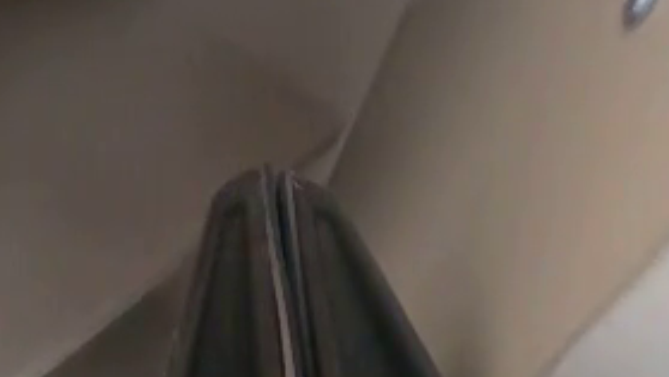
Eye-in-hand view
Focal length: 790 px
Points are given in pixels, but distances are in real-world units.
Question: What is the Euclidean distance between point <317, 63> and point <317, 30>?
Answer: 22 millimeters

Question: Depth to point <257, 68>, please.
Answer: 526 millimeters

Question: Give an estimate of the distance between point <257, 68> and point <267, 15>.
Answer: 35 millimeters

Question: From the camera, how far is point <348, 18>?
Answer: 490 millimeters

